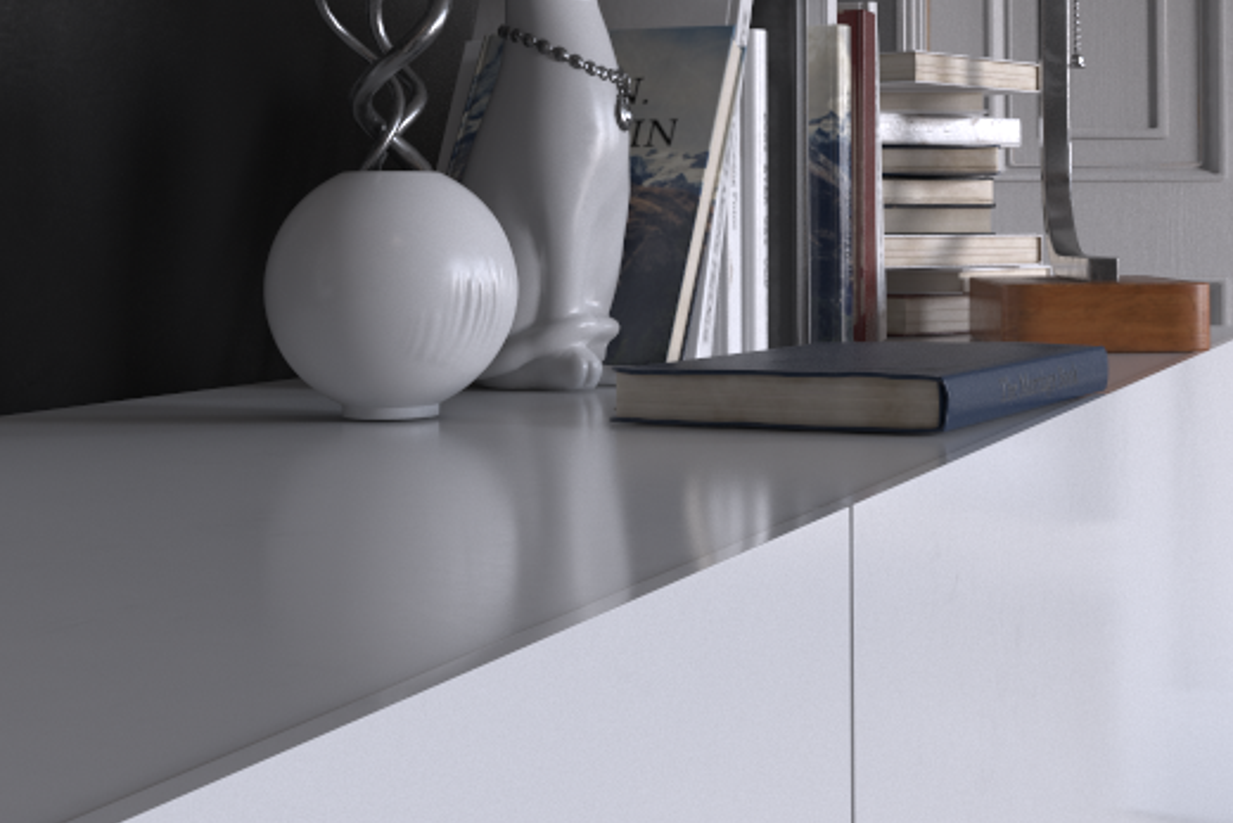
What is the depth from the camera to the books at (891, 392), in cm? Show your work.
Edges: (615, 386), (1105, 386)
Actual size parallel to the image plane ≈ 28.0 cm
Size in the image = 1105 − 615 = 490 px
Focal length ≈ 2100 px
Distance from the camera = focal length × actual size / size in the image = 2100 × 28.0 / 490 = 120.0 cm
